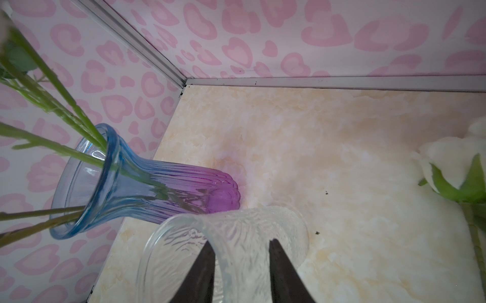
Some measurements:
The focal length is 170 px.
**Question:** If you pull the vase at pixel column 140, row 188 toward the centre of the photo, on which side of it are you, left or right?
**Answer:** right

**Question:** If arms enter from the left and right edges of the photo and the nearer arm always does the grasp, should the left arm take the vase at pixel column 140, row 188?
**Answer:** yes

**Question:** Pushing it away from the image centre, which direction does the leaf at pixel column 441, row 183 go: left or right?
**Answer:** right

